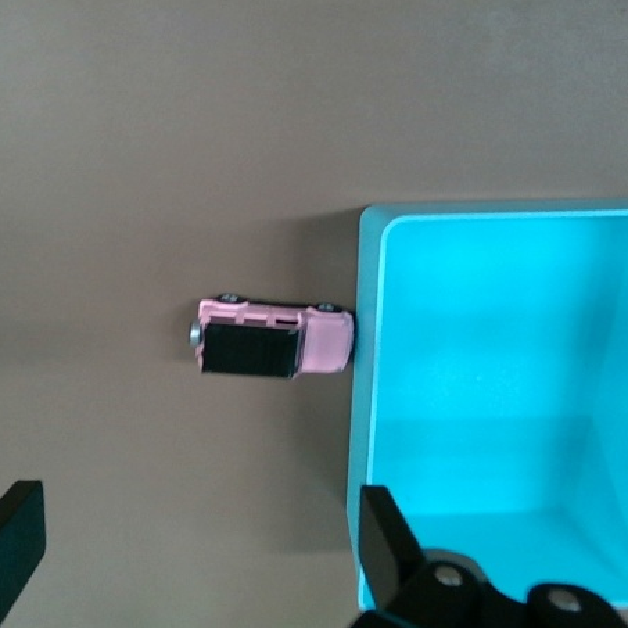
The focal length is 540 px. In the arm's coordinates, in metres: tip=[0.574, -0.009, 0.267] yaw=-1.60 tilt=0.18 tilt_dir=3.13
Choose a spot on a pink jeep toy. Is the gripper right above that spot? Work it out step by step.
Pink jeep toy: at (243, 337)
Going straight down, the gripper lands at: (223, 272)
Offset right in the image: about 0.015 m
Offset up in the image: about -0.041 m
Image right, in the arm's axes = (cos(yaw), sin(yaw)) = (cos(-1.60), sin(-1.60)) = (-0.029, -1.000)
Image up, in the arm's axes = (-sin(yaw), cos(yaw)) = (1.000, -0.029)
Move = offset right * image right + offset up * image up = 0.015 * (-0.029, -1.000) + (-0.041) * (1.000, -0.029) = (-0.041, -0.014) m
Target = tip + move = (0.574, -0.009) + (-0.041, -0.014) = (0.533, -0.023) m
Distance to move = sqrt((-0.041)^2 + (-0.014)^2) = 0.043 m
Lined up (within 0.02 m)? 0.043 >= 0.02, so no
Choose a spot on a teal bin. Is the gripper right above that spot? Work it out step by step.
Teal bin: at (517, 383)
Going straight down, the gripper lands at: (223, 272)
Offset right in the image: about 0.256 m
Offset up in the image: about -0.104 m
Image right, in the arm's axes = (cos(yaw), sin(yaw)) = (cos(-1.60), sin(-1.60)) = (-0.029, -1.000)
Image up, in the arm's axes = (-sin(yaw), cos(yaw)) = (1.000, -0.029)
Move = offset right * image right + offset up * image up = 0.256 * (-0.029, -1.000) + (-0.104) * (1.000, -0.029) = (-0.111, -0.253) m
Target = tip + move = (0.574, -0.009) + (-0.111, -0.253) = (0.463, -0.262) m
Distance to move = sqrt((-0.111)^2 + (-0.253)^2) = 0.276 m
Lined up (within 0.02 m)? 0.276 >= 0.02, so no
